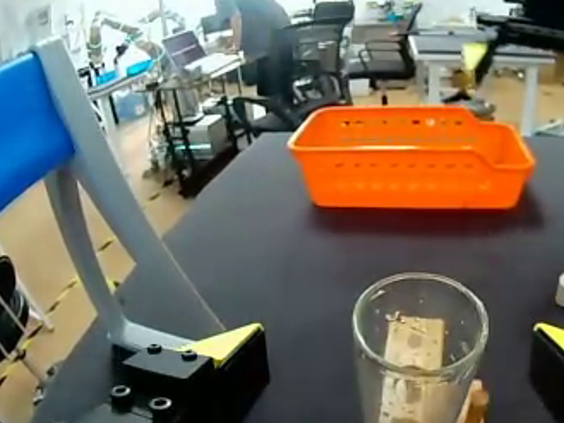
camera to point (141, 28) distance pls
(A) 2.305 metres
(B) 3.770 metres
(A) 2.305 metres
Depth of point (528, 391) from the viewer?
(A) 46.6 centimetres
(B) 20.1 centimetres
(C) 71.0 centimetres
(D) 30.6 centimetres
(B) 20.1 centimetres
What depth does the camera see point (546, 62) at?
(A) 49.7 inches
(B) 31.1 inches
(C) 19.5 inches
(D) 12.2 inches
(A) 49.7 inches
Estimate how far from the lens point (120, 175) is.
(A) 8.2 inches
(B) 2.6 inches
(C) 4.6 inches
(A) 8.2 inches
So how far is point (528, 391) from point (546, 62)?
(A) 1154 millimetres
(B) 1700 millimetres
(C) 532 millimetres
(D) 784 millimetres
(B) 1700 millimetres
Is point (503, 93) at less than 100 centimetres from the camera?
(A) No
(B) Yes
(A) No
